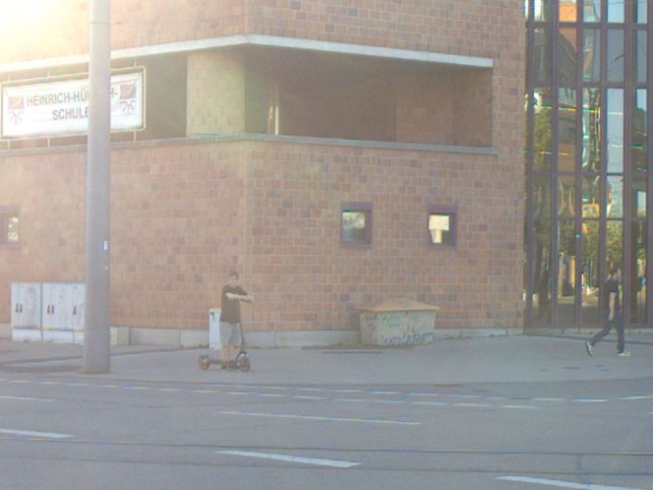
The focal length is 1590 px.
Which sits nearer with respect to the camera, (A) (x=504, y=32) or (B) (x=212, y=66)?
(B) (x=212, y=66)

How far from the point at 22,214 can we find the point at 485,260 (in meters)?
11.7

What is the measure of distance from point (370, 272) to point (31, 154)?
9.40 m

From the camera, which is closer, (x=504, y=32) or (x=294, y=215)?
(x=294, y=215)

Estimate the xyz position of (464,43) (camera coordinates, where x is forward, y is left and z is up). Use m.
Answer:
(38.07, -3.33, 4.61)

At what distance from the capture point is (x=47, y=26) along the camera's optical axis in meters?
39.7

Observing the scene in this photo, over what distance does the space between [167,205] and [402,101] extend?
701cm

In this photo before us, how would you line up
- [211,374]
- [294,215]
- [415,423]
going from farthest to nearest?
1. [294,215]
2. [211,374]
3. [415,423]

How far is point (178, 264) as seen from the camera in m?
36.5

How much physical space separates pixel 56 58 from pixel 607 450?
2785 cm

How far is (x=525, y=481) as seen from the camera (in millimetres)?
11585

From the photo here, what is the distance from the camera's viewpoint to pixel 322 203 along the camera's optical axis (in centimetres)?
3600

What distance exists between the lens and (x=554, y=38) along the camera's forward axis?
39.6 metres

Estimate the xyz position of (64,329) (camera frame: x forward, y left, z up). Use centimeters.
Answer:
(3856, 629, -192)

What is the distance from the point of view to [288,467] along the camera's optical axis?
12534 mm

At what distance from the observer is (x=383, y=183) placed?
36.9 meters

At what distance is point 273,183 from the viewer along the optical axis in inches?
1392

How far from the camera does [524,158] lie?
3898 cm

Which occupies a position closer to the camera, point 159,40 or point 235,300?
point 235,300

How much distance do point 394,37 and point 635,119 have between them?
11592 mm

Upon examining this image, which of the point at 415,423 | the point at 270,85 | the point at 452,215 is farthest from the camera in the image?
the point at 270,85

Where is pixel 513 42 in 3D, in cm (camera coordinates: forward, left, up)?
(3887, -460, 472)

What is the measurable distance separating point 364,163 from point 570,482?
83.1ft
